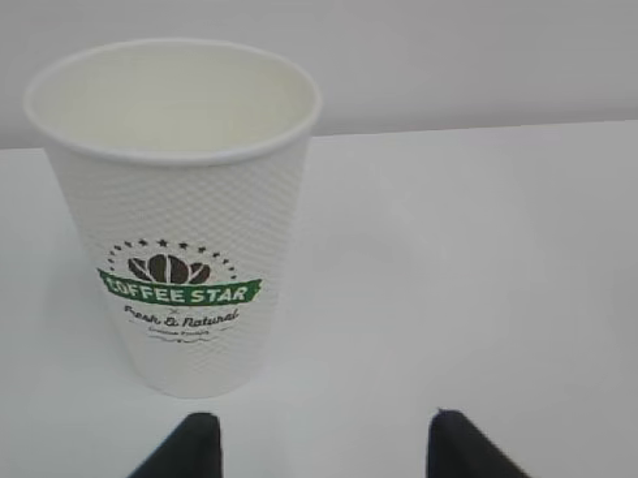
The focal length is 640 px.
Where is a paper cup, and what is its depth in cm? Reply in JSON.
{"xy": [176, 222], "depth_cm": 18.8}
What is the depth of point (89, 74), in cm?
21.7
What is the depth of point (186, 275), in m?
0.21
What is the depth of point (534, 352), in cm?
28.4
